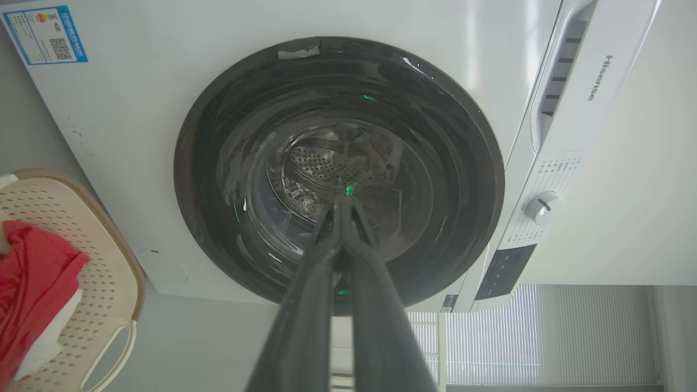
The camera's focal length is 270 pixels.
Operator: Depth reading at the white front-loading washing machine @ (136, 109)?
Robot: 15.7 inches
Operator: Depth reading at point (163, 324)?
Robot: 27.3 inches
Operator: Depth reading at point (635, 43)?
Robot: 12.4 inches
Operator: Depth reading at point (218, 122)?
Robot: 14.5 inches
